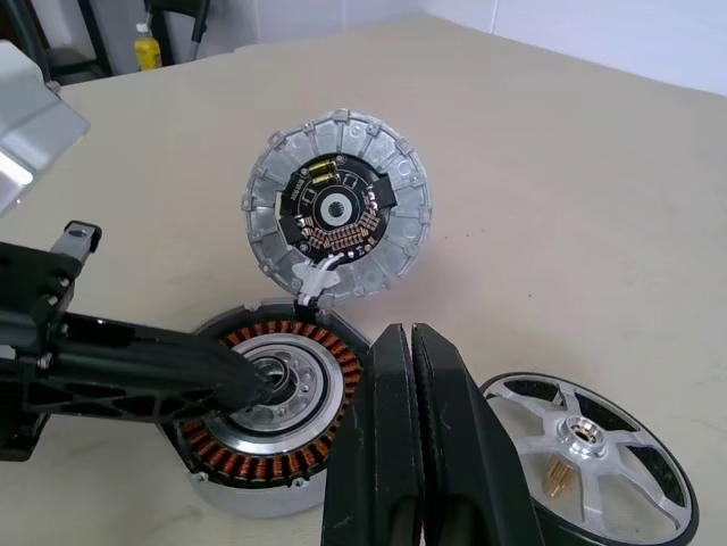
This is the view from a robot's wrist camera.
Prompt: Using depth, how far is the point at <53, 494> from the point at <148, 435>?
Response: Roughly 3.8 centimeters in a straight line.

Prompt: Distance from camera: which is greater, the point at <53, 494> or the point at <568, 151>?
Response: the point at <568, 151>

Prompt: How far from the point at <298, 166> is the point at <526, 345>?
Response: It's about 14.8 centimeters.

Prompt: Given the point at <526, 345> and the point at <332, 429>, return the one farther from the camera.
Response: Probably the point at <526, 345>.

Prompt: The point at <298, 166> — depth?
Response: Roughly 21.3 centimeters from the viewpoint.

